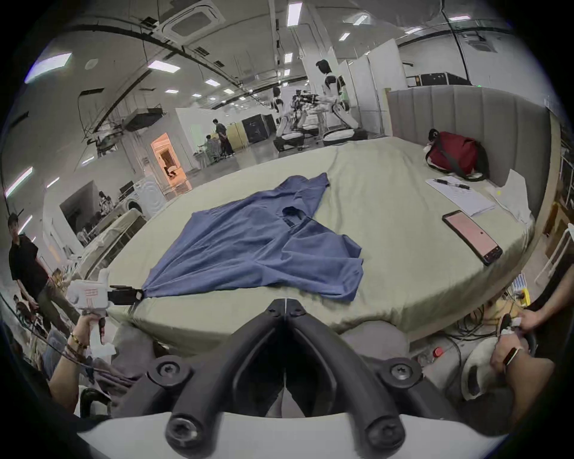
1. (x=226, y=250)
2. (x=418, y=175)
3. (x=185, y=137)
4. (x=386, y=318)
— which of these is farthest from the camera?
(x=185, y=137)

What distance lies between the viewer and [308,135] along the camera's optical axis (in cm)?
431.7

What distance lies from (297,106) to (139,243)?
12.975 feet

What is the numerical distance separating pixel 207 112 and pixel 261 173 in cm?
811.0

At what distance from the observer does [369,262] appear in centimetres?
27.6

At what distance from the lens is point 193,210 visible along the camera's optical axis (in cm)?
78.5

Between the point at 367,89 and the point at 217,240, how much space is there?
392.1 cm

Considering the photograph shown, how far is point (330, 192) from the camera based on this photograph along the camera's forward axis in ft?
1.681

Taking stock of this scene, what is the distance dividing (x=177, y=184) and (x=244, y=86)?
16.987 ft

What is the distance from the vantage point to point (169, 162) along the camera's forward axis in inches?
233.07

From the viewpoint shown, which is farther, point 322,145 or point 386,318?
point 322,145

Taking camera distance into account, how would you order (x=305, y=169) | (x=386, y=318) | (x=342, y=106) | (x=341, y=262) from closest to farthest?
(x=386, y=318) < (x=341, y=262) < (x=305, y=169) < (x=342, y=106)

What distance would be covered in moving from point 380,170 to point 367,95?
3.463 m

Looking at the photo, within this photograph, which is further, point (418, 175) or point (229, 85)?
point (229, 85)

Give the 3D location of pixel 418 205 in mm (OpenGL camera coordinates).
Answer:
(338, 62, -347)

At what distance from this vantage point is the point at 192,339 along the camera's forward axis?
258 millimetres

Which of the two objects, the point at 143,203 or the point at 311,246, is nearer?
the point at 311,246

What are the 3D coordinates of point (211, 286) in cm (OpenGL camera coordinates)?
(-16.0, -12.0, -32.2)

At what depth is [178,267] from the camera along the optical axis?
401 millimetres

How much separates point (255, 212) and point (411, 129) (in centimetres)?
102.5

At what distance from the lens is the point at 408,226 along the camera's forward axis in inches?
12.16

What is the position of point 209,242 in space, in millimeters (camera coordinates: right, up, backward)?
(-224, -37, -459)

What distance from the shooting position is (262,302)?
272mm
